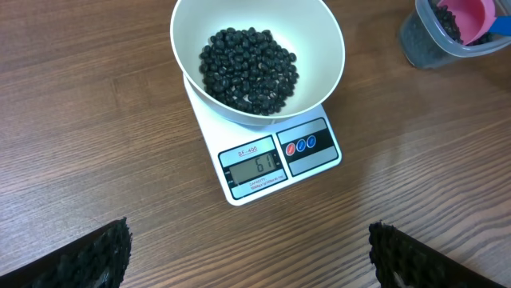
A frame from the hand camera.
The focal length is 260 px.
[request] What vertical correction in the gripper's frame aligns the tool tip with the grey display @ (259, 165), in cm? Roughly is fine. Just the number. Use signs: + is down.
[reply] 8
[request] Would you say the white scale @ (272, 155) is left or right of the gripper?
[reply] right
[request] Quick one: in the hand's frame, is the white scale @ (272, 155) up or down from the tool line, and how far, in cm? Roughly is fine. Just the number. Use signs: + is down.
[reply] 7
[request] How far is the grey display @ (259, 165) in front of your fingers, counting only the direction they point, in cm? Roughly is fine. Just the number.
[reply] 18
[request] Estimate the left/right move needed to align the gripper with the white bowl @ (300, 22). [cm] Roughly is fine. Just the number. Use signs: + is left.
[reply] -5
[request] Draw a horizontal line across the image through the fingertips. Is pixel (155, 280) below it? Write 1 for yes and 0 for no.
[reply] 1
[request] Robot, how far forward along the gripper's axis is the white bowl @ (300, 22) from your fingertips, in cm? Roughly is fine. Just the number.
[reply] 26
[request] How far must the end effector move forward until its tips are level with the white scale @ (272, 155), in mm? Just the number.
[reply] 193
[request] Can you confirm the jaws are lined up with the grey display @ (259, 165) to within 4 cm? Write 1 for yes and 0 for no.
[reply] 0
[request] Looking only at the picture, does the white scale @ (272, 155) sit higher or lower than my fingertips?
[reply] higher
